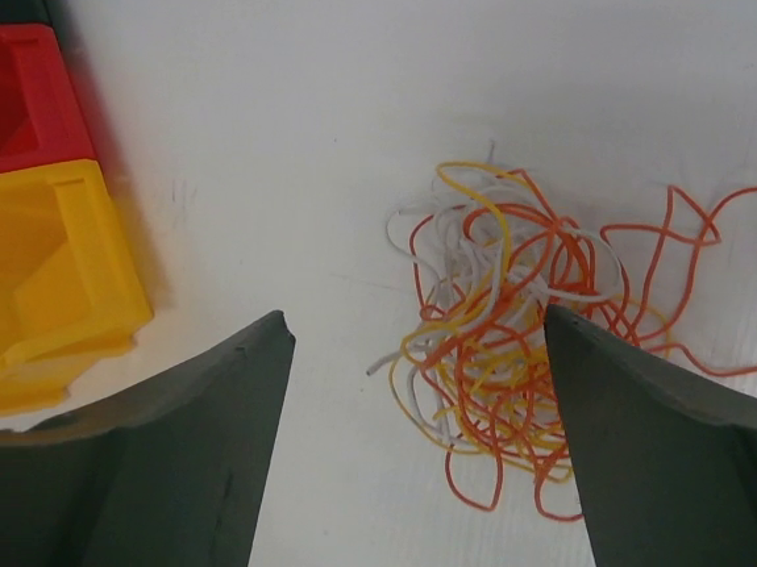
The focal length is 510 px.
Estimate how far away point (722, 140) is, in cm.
22.0
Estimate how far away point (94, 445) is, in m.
0.060
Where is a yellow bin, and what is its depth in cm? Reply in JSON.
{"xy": [66, 311], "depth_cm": 38.6}
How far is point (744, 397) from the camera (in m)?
0.082
